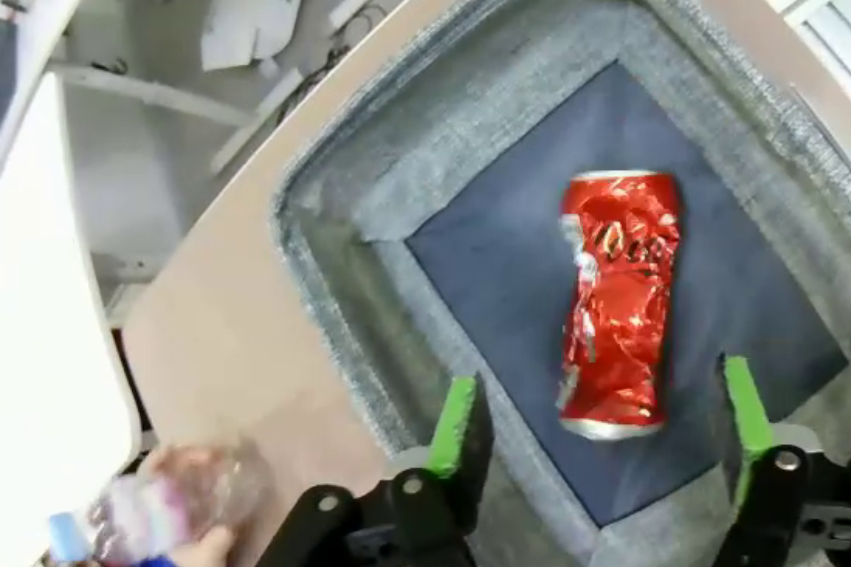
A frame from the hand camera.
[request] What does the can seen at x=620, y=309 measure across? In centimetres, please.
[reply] 4.6 cm
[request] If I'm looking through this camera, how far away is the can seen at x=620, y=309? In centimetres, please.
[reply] 24.8 cm
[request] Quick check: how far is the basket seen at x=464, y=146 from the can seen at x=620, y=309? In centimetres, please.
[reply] 13.0 cm
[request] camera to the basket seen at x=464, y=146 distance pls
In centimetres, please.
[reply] 31.2 cm
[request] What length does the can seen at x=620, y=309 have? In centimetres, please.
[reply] 11.9 cm
